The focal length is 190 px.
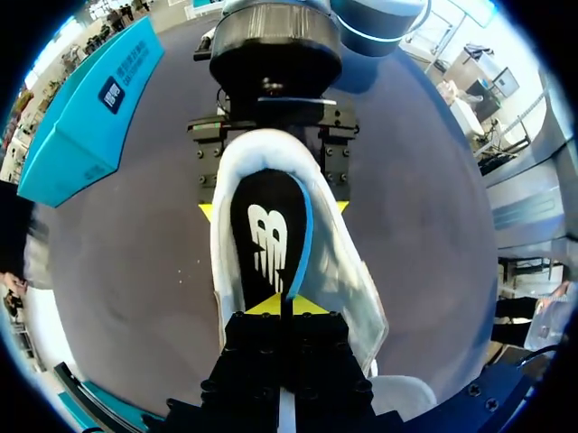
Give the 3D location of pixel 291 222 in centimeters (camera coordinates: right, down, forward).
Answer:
(0.2, 0.1, 10.3)

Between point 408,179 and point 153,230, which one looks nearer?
point 153,230

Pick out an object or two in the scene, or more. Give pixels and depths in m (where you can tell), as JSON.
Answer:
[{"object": "black insole", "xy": [266, 234], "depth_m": 0.110}, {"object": "teal box", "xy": [90, 117]}]

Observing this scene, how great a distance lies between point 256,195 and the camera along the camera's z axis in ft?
0.36

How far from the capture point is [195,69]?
23.4cm

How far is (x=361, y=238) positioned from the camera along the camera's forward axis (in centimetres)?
19.3

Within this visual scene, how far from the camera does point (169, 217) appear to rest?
188 mm

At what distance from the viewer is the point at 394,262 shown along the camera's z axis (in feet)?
0.62

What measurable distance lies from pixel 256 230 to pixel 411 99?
35.9cm

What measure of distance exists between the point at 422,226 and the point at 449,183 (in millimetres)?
105

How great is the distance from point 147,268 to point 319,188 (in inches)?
8.26

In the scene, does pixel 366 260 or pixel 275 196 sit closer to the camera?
pixel 275 196

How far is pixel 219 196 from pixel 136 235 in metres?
0.17

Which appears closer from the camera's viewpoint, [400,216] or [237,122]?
[237,122]

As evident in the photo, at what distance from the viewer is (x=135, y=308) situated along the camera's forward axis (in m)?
0.17

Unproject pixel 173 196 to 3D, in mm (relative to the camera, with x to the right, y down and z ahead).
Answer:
(-132, -29, 193)

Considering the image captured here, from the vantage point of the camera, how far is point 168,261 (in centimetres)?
18.0

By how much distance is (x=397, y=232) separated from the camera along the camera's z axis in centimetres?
19.6
